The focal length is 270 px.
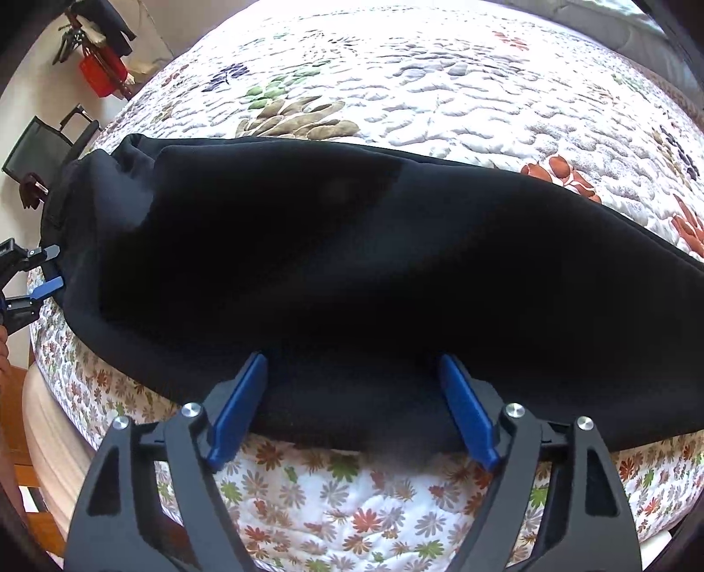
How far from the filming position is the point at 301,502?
0.311 ft

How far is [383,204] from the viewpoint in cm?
10.6

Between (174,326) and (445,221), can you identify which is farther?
(174,326)

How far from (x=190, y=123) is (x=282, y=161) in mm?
208

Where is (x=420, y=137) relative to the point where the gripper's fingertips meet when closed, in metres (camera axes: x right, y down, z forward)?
(0.039, -0.128, 0.013)

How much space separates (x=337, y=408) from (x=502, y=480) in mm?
71

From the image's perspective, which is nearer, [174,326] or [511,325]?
[511,325]

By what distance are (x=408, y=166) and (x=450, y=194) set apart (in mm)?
22

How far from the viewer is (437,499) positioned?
0.287 feet

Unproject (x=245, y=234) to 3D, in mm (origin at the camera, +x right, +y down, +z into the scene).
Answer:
(-48, -24, 111)

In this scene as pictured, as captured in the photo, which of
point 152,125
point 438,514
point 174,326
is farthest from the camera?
point 152,125

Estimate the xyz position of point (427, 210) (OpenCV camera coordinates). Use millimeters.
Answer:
(29, -31, 101)

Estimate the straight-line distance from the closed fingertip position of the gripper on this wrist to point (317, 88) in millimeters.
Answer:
216

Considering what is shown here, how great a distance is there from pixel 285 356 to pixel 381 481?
2.74 inches

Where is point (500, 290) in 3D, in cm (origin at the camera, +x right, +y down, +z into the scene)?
(5.7, 0.1, 9.5)

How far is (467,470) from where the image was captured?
0.296 feet

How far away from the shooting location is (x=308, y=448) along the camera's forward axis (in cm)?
10.4

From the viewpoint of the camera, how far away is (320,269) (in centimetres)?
10.8

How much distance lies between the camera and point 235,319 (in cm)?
11.5

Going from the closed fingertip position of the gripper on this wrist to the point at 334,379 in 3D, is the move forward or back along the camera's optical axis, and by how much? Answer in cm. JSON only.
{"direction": "back", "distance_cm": 2.5}

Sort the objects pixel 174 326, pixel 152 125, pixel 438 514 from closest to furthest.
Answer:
pixel 438 514 < pixel 174 326 < pixel 152 125

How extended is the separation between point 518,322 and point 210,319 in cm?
13.7

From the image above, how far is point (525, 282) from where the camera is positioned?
92 millimetres

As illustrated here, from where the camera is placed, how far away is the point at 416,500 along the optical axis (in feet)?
0.292

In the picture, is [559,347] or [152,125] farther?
[152,125]

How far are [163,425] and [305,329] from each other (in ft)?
0.221

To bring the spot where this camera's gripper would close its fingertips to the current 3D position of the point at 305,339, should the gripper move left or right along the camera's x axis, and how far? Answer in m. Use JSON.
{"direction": "left", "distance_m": 0.021}
